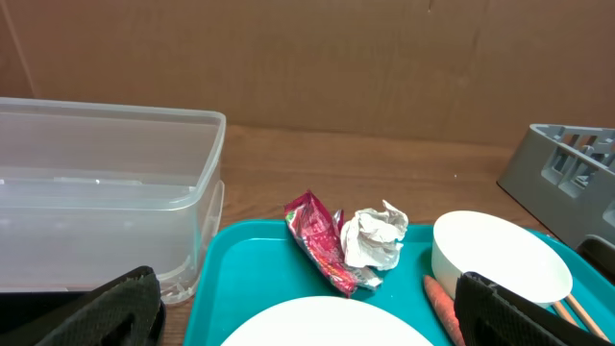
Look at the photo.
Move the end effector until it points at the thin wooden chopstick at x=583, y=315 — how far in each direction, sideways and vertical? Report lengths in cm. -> 25.6 right, 17.2 down
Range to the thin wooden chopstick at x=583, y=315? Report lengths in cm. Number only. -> 28.7
